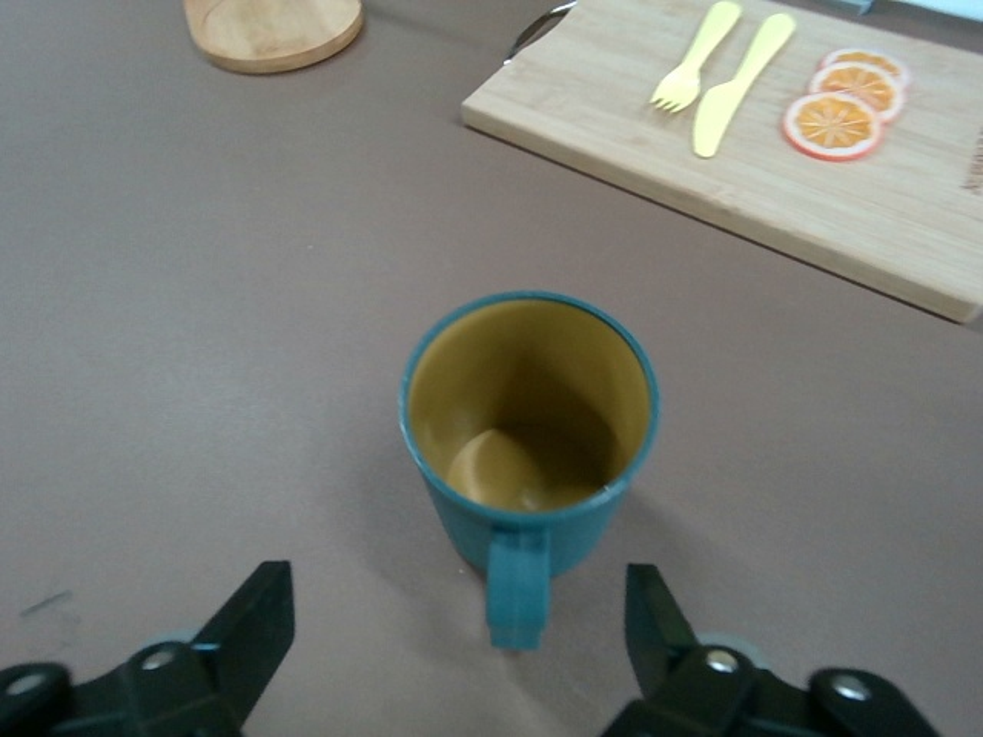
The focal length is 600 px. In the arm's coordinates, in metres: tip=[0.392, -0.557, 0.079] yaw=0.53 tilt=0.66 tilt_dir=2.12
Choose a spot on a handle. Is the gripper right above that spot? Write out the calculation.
Handle: at (516, 613)
Going straight down, the gripper lands at: (475, 648)
Gap right in the image ~ 0.016 m
Gap up in the image ~ -0.002 m
Image right, in the arm's axes = (cos(yaw), sin(yaw)) = (cos(0.53), sin(0.53)) = (0.863, 0.506)
Image up, in the arm's axes = (-sin(yaw), cos(yaw)) = (-0.506, 0.863)
Move = gap right * image right + gap up * image up = 0.016 * (0.863, 0.506) + (-0.002) * (-0.506, 0.863) = (0.015, 0.006) m
New position = tip + move = (0.392, -0.557) + (0.015, 0.006) = (0.407, -0.551) m
Length of the move = sqrt(0.015**2 + 0.006**2) = 0.016 m
Lined up (within 0.02 m)? 0.016 < 0.02, so yes
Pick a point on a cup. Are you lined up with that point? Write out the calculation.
Cup: at (530, 392)
Going straight down, the gripper lands at: (475, 648)
Gap right in the image ~ 0.026 m
Gap up in the image ~ 0.097 m
Image right, in the arm's axes = (cos(yaw), sin(yaw)) = (cos(0.53), sin(0.53)) = (0.863, 0.506)
Image up, in the arm's axes = (-sin(yaw), cos(yaw)) = (-0.506, 0.863)
Move = gap right * image right + gap up * image up = 0.026 * (0.863, 0.506) + 0.097 * (-0.506, 0.863) = (-0.027, 0.097) m
New position = tip + move = (0.392, -0.557) + (-0.027, 0.097) = (0.365, -0.460) m
Length of the move = sqrt((-0.027)**2 + 0.097**2) = 0.101 m
Lined up (within 0.02 m)? 0.101 >= 0.02, so no
